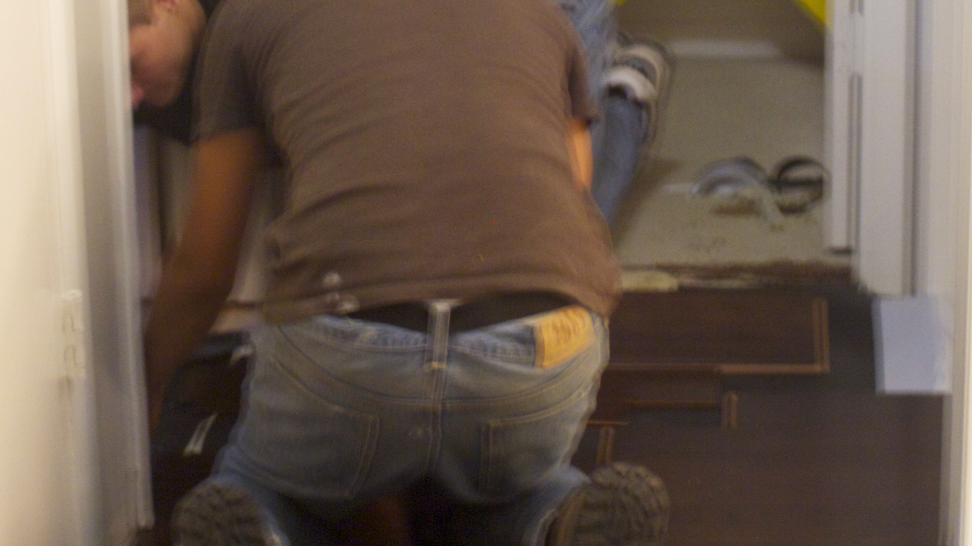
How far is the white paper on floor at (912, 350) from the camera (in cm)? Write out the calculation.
Opposite edges: (913, 295), (913, 394)
True span ≈ 13.9 cm
Span in pixels = 394 − 295 = 99 px
Focal length ≈ 1970 px
Distance = focal length × true span ÷ span in pixels = 1970 × 13.9 ÷ 99 = 276.6 cm
